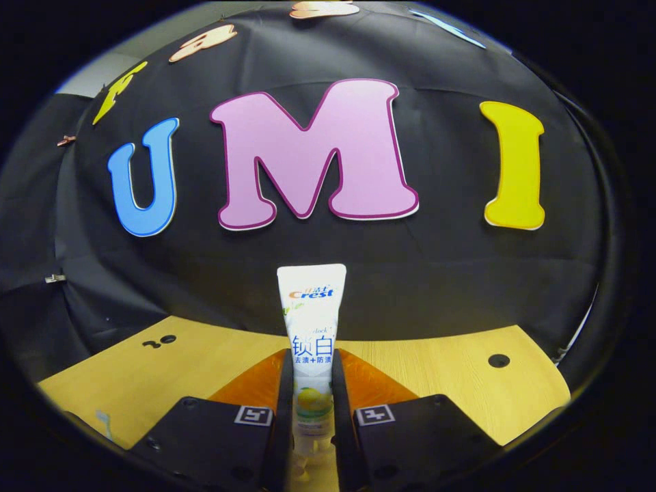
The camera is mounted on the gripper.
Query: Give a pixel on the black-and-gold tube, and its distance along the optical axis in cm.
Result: can't see any black-and-gold tube
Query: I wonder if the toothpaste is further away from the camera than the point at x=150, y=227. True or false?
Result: false
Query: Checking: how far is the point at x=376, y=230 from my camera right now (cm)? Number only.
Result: 36
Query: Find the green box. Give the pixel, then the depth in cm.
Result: not in the image
